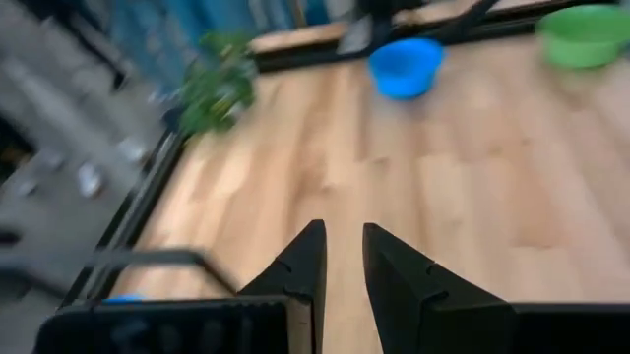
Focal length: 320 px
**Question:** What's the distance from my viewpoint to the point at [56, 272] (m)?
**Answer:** 1.63

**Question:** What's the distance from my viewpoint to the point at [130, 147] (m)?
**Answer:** 2.09

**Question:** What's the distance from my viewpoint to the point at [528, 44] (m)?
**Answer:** 0.55

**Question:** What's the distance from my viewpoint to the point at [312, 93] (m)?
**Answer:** 0.60

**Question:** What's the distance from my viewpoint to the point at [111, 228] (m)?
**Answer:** 1.75

